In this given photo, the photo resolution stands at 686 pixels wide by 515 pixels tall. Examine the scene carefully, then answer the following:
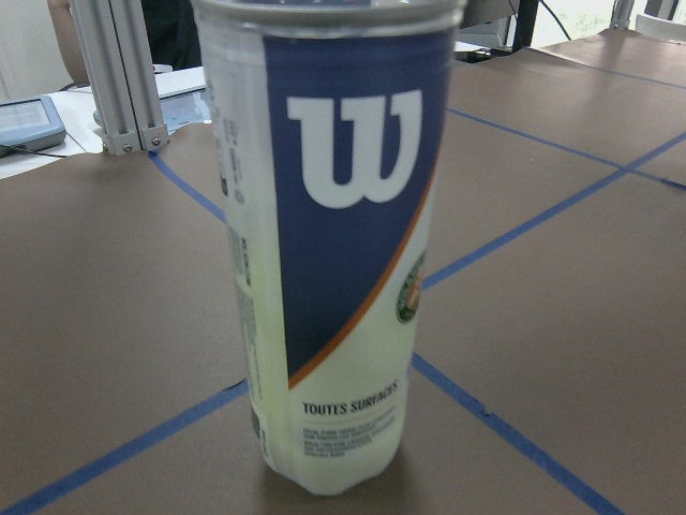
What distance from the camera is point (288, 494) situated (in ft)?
0.79

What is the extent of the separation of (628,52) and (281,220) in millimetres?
1125

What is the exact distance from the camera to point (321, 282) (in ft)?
0.54

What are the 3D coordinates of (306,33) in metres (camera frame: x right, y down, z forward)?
(-0.009, -0.055, 0.121)

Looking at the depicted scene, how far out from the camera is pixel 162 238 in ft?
1.40

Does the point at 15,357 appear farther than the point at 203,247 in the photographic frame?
No

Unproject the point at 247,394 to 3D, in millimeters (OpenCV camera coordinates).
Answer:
(-56, 79, 291)

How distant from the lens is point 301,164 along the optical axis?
0.14 metres

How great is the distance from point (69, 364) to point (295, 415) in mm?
180

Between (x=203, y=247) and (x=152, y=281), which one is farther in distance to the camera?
(x=203, y=247)

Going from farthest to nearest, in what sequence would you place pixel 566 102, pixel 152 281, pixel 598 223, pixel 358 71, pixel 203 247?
pixel 566 102 > pixel 598 223 > pixel 203 247 > pixel 152 281 > pixel 358 71

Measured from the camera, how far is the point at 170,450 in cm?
26.0

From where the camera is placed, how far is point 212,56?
0.464 ft

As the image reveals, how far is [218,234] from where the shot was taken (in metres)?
0.43

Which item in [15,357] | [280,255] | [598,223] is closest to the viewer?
[280,255]

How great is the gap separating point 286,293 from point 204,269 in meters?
0.24

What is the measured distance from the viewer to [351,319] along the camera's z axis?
176mm

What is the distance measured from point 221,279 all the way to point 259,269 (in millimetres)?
218

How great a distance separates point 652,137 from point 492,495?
570 mm

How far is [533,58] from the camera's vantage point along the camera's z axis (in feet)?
3.14

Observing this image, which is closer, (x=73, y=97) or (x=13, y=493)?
(x=13, y=493)

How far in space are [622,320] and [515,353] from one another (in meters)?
0.09

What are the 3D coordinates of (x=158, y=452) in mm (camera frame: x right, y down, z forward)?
(-96, 100, 258)
